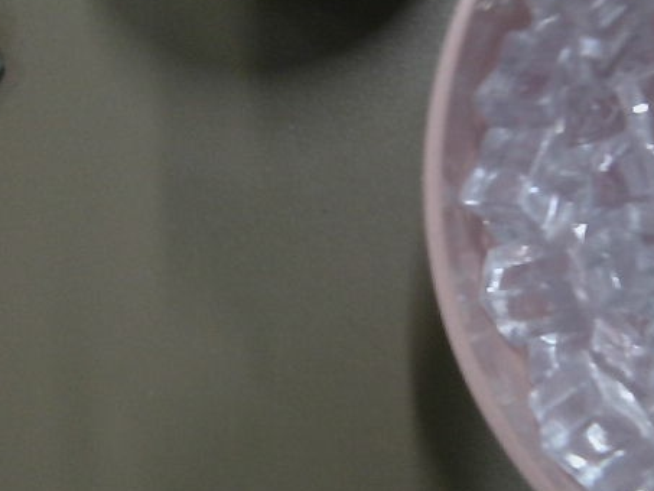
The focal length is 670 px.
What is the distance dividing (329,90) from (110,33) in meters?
0.08

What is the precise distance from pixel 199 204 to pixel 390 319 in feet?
0.26

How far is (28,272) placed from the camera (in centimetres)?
25.5

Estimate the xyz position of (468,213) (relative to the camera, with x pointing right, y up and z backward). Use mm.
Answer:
(39, 9, -181)

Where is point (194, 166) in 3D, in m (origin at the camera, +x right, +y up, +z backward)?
(-0.048, 0.028, -0.245)

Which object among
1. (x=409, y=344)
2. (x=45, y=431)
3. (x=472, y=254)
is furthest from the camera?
(x=45, y=431)

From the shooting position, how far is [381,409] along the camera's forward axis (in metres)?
0.23

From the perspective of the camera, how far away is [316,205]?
238 mm

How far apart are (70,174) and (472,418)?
0.17 metres

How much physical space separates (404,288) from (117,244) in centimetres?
10.6

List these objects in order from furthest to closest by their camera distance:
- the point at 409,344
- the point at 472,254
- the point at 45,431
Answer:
the point at 45,431 → the point at 409,344 → the point at 472,254

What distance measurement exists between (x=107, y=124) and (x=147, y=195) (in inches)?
1.19

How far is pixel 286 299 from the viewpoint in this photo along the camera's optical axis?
0.24m

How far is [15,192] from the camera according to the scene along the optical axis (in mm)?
257

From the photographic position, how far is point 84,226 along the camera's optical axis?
9.93 inches

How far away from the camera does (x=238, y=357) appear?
9.52 inches

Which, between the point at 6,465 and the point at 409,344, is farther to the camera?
the point at 6,465

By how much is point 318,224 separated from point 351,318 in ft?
0.12

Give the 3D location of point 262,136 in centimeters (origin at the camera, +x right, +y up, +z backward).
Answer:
(-2.3, 3.9, -24.1)

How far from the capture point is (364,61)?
23.6 centimetres

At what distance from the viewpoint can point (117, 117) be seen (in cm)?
25.0

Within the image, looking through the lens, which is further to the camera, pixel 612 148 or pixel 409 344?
pixel 409 344

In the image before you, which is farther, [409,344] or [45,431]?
[45,431]
